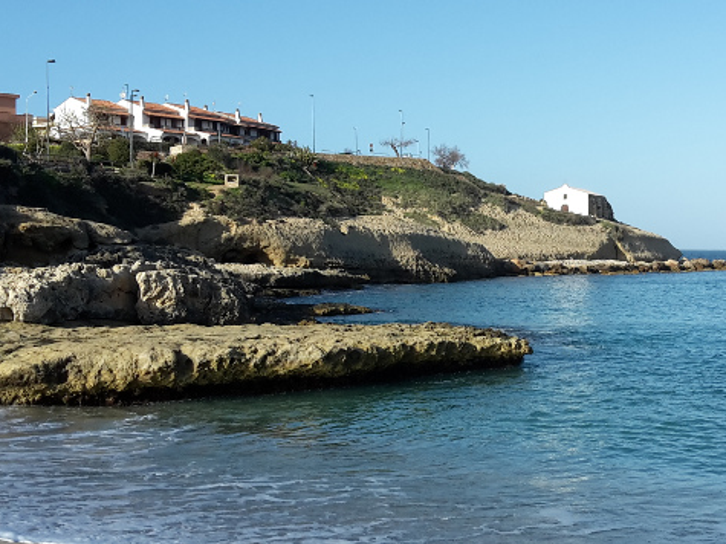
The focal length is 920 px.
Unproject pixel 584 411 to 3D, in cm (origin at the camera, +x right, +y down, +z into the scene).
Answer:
(364, 230, 1502)

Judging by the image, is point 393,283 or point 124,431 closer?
point 124,431

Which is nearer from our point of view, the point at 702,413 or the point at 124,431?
the point at 124,431

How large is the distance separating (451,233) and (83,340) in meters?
59.6

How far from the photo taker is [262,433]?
41.6 ft

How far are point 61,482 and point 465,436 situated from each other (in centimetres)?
555

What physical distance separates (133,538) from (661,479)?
603 centimetres

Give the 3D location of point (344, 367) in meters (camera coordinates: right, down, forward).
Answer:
(-0.32, 1.68, 16.17)

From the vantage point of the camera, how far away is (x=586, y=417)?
14.5 m

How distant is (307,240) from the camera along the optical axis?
5332cm

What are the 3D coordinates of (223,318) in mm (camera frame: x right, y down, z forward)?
(-3376, 1135, 22367)

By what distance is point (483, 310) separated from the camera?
116ft

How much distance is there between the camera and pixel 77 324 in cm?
1960

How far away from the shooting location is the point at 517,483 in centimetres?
1020

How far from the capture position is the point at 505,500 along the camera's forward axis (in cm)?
945

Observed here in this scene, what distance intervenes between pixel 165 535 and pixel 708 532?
4.91 metres

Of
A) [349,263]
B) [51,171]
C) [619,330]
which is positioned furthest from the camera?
[349,263]

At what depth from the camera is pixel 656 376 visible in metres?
19.3

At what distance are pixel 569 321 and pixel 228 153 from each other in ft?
153

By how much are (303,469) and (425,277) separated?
48202 mm

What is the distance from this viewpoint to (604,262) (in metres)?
79.3

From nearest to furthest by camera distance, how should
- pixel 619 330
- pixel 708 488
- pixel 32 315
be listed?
pixel 708 488 < pixel 32 315 < pixel 619 330
